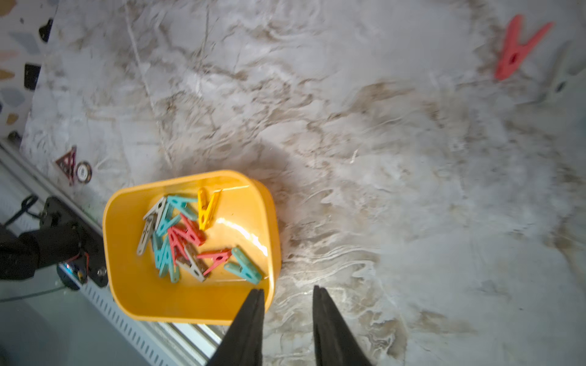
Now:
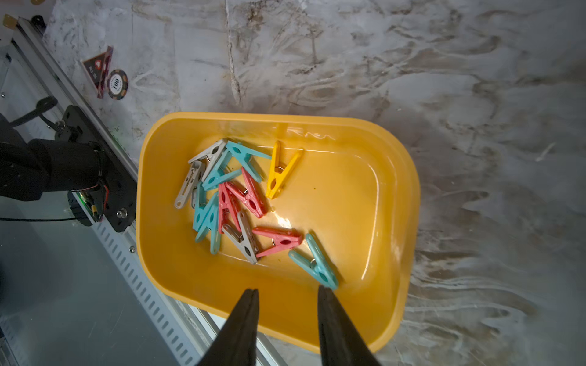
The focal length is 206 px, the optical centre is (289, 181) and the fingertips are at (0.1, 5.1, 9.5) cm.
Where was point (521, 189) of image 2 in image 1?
[348, 182]
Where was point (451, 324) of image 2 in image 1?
[336, 284]
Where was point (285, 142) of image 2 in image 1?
[206, 187]
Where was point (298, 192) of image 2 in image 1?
[222, 219]
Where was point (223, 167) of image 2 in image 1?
[168, 215]
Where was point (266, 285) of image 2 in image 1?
[213, 294]
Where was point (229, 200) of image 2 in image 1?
[177, 239]
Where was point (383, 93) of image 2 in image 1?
[259, 140]
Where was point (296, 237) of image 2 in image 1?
[226, 252]
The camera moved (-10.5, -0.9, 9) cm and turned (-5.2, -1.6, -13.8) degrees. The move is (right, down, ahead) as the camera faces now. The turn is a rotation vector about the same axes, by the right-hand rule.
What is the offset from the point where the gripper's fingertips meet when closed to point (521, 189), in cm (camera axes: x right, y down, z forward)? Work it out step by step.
In image 1: (348, 182)
Lens distortion: small
Corrected for the turn = (348, 182) rotated by (5.2, 1.6, 13.8) degrees = (355, 178)
Shift in x = 355 - 521 = -166 px
Pixels from centre = 355 - 289 = 66 px
Depth = (focal length × move right - pixels from centre × move ahead) / shift = (206 × (-10.5) - 66 × 9) / (-166) = (-2163 - 594) / (-166) = -2757 / (-166) = 16.6 cm
Right of the camera = (x - centre x) × depth / focal length = (521 - 289) × 16.6 / 206 = 18.7 cm
Down from the camera = (y - centre y) × depth / focal length = (189 - 181) × 16.6 / 206 = 0.6 cm
From the fingertips = (right, down, depth) - fingertips = (18.7, 0.6, 16.6) - (0.1, 5.1, 9.5) = (18.6, -4.5, 7.1) cm
If I closed now, would that point be between the fingertips? no
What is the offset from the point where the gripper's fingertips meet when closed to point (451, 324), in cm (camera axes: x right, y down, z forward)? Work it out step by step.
In image 1: (336, 284)
Lens distortion: small
Corrected for the turn = (336, 284) rotated by (5.2, 1.6, 13.8) degrees = (317, 271)
Shift in x = 317 - 451 = -134 px
Pixels from centre = 317 - 289 = 28 px
Depth = (focal length × move right - pixels from centre × move ahead) / shift = (206 × (-10.5) - 28 × 9) / (-134) = (-2163 - 252) / (-134) = -2415 / (-134) = 18.0 cm
Right of the camera ≈ 14.3 cm
Down from the camera ≈ 11.7 cm
From the fingertips = (right, down, depth) - fingertips = (14.3, 11.7, 18.0) - (0.1, 5.1, 9.5) = (14.2, 6.6, 8.5) cm
If I closed now, would that point be between the fingertips? no
